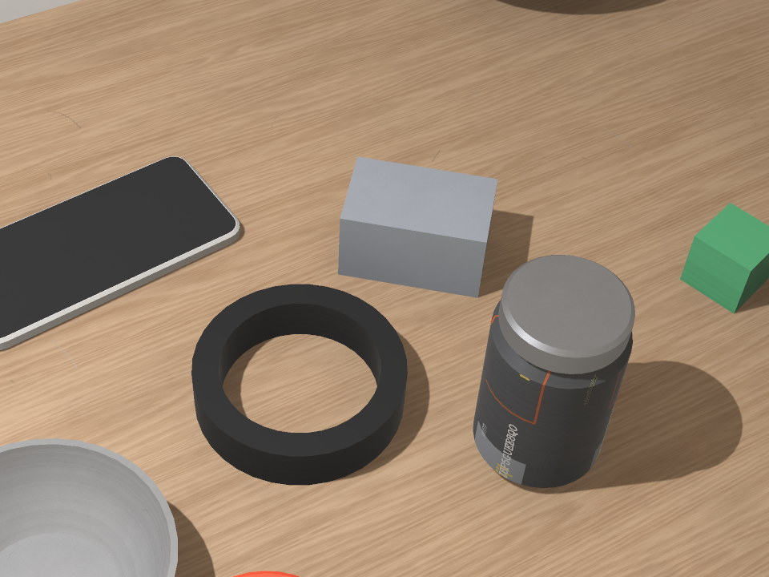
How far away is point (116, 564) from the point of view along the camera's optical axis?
0.568 metres

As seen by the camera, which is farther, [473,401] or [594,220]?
[594,220]

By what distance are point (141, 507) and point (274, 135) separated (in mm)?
266

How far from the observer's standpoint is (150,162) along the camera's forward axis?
735 mm

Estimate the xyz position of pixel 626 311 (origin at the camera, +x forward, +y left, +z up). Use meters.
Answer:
(0.547, -0.101, -0.009)

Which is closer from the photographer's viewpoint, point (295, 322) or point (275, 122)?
point (295, 322)

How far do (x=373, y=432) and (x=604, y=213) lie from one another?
210 millimetres

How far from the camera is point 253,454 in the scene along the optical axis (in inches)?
23.28

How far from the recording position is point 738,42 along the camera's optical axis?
831 millimetres

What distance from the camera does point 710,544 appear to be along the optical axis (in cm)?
59.5

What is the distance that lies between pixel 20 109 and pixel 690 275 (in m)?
0.388

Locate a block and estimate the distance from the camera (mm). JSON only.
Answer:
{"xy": [729, 258], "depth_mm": 664}

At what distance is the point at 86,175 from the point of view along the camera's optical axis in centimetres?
72.6

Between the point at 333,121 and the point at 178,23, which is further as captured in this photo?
the point at 178,23

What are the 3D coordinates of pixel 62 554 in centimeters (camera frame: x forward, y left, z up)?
(57.1, 14.0, -11.5)

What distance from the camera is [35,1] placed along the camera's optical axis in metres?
1.025

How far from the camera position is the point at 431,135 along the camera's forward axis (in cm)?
76.1

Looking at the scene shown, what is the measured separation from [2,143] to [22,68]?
0.210 feet
